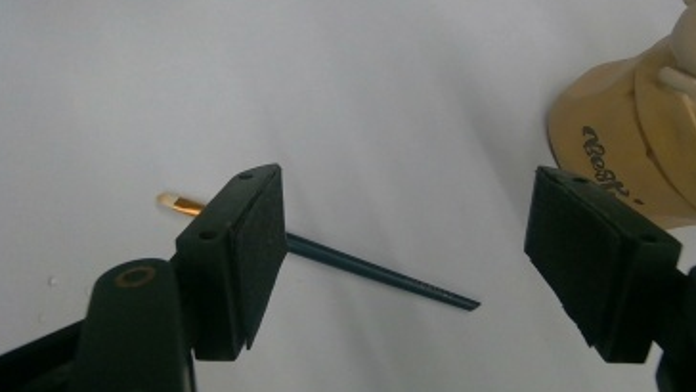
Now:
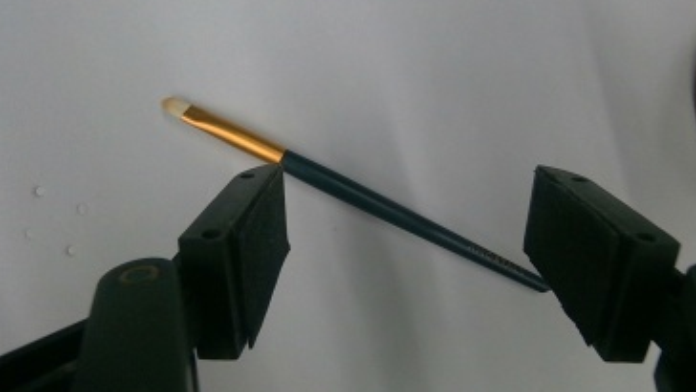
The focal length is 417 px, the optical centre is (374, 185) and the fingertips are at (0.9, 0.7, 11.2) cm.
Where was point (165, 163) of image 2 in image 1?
[159, 245]
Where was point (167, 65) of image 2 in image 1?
[159, 170]
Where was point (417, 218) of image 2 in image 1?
[373, 267]
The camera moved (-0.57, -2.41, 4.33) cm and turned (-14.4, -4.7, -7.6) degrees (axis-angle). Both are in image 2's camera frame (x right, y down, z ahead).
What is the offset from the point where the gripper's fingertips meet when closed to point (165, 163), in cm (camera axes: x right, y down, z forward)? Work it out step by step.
Same point in image 1: (159, 245)
Lens distortion: small
With the camera's turn undone = (159, 245) rotated by (14.4, 4.7, 7.6) degrees = (201, 114)
Parallax in y = 114 - 163 = -49 px
Pixels from centre = 114 - 185 = -71 px
Depth = (focal length * move down - pixels from centre * move ahead) / parallax = (417 * (-2.41) - (-71) * 4.33) / (-49) = (-1004.97 - (-307.43)) / (-49) = -697.54 / (-49) = 14.2 cm
Right of the camera = (x - centre x) * depth / focal length = (165 - 374) * 14.2 / 417 = -7.1 cm
Down from the camera = (y - centre y) * depth / focal length = (163 - 185) * 14.2 / 417 = -0.7 cm
From the fingertips = (right, down, depth) - fingertips = (-7.1, -0.7, 14.2) - (0.9, 0.7, 11.2) = (-8.0, -1.4, 3.0) cm
Between the fingers? no
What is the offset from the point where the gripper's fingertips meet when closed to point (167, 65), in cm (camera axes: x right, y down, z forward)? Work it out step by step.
Same point in image 1: (159, 170)
Lens distortion: small
With the camera's turn undone = (159, 170) rotated by (14.4, 4.7, 7.6) degrees = (202, 38)
Parallax in x = 202 - 167 = 35 px
Pixels from centre = 202 - 374 = -172 px
Depth = (focal length * move right - pixels from centre * move ahead) / parallax = (417 * (-0.57) - (-172) * 4.33) / 35 = (-237.69 - (-744.76)) / 35 = 507.07 / 35 = 14.5 cm
Right of the camera = (x - centre x) * depth / focal length = (167 - 374) * 14.5 / 417 = -7.2 cm
Down from the camera = (y - centre y) * depth / focal length = (65 - 185) * 14.5 / 417 = -4.2 cm
From the fingertips = (right, down, depth) - fingertips = (-7.2, -4.2, 14.5) - (0.9, 0.7, 11.2) = (-8.1, -4.9, 3.3) cm
Between the fingers? no
